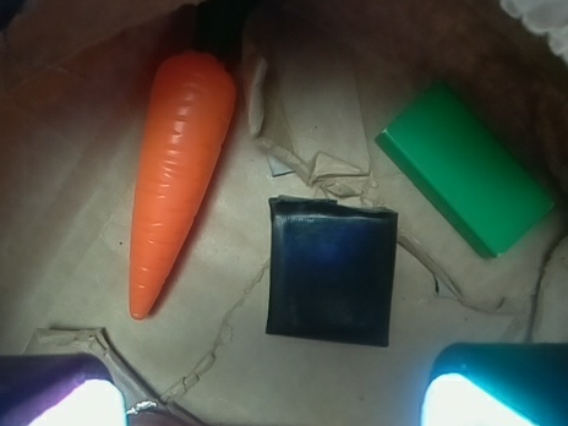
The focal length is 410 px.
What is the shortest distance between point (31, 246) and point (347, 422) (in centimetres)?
14.1

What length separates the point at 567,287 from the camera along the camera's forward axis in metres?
0.147

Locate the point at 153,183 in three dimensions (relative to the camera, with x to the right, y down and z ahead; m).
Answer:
(-0.045, -0.010, 0.137)

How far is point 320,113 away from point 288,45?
0.089ft

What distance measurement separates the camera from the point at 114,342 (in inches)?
6.03

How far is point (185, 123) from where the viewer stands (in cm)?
13.5

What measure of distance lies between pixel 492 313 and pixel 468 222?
0.041 metres

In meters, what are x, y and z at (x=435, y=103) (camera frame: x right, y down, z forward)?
(0.053, -0.039, 0.146)

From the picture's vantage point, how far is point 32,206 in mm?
146

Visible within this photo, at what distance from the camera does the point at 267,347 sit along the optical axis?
154 millimetres

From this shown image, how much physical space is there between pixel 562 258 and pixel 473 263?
32mm

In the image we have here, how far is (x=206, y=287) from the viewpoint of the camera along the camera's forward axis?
0.156 metres

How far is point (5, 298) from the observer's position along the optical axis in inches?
5.80

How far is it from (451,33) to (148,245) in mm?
131

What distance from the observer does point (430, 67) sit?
6.02 inches

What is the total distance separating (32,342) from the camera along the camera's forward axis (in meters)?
0.151

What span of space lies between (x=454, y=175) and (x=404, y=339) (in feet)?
0.212

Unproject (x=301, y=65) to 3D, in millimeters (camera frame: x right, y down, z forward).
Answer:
(7, -55, 154)
